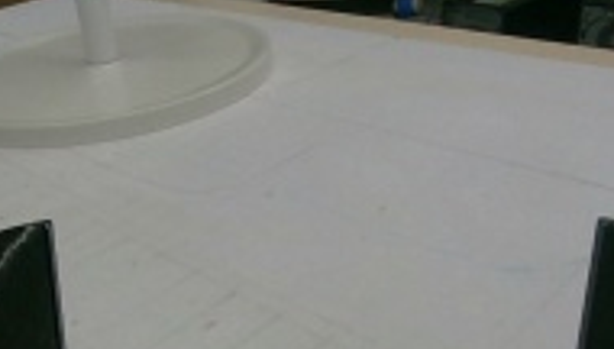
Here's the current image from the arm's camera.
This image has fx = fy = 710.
Of the stand at <101, 66> and the spot at pixel <557, 311>, the one in front from the camera's view is the spot at pixel <557, 311>.
In camera coordinates, the spot at pixel <189, 117> has a depth of 0.37 metres.
Of the spot at pixel <344, 192> and the spot at pixel <357, 273>, the one farther from the camera is the spot at pixel <344, 192>.
Seen from the camera, the spot at pixel <166, 308> lies at a depth of 0.22 metres.
The distance from the camera to the spot at pixel <508, 334> is 0.20 metres.
From where the picture was taken, the spot at pixel <231, 140> is about 0.34 metres away.
